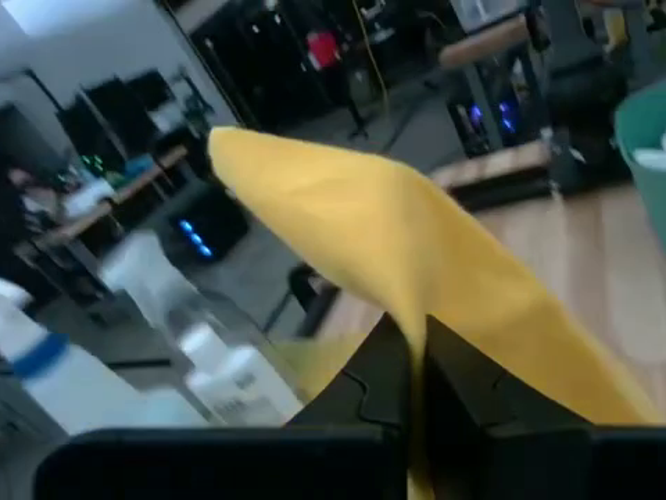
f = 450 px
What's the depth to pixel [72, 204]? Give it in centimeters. 331.7 cm
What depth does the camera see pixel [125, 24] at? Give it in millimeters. 4452 mm
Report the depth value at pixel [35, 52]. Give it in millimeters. 3917 mm
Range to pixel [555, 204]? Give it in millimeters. 573 mm
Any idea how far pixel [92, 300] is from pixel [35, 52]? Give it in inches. 84.1 in
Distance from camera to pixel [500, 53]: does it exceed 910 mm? yep
